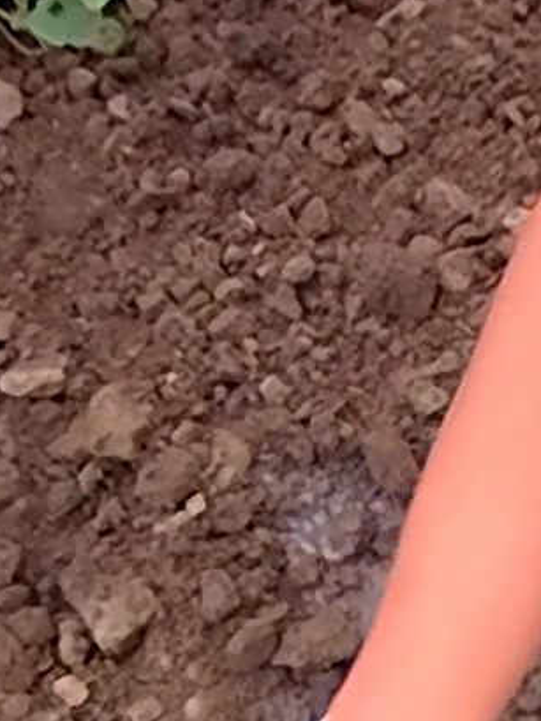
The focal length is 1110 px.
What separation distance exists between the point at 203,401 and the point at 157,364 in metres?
0.04

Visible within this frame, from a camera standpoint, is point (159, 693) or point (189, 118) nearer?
point (159, 693)

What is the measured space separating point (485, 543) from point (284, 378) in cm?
32.1

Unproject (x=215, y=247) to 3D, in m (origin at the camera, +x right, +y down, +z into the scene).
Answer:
(-0.034, -0.070, 0.716)

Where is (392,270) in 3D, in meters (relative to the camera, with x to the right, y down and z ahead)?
(0.073, -0.053, 0.665)

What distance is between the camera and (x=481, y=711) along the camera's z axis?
35.6cm

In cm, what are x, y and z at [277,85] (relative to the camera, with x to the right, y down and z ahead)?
(0.6, -19.0, 79.7)

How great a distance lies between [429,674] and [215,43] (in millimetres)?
575

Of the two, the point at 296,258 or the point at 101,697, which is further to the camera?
the point at 296,258

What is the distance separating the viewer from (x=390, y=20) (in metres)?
0.82

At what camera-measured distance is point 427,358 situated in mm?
653

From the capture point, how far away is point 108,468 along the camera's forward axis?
0.64 m

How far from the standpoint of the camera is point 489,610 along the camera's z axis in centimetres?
35.4

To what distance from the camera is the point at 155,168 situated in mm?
764

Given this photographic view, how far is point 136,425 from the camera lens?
63.5 cm

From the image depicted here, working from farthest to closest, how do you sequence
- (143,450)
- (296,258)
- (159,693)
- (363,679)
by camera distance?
(296,258)
(143,450)
(159,693)
(363,679)

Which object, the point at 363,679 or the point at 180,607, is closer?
the point at 363,679

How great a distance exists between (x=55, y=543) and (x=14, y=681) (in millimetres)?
87

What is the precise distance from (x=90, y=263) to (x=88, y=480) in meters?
0.16

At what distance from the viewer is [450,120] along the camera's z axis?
0.76 meters

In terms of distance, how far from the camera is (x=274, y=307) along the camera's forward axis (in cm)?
69.4

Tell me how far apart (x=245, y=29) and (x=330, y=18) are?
0.06 meters

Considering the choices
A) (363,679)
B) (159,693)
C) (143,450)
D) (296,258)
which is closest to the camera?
(363,679)
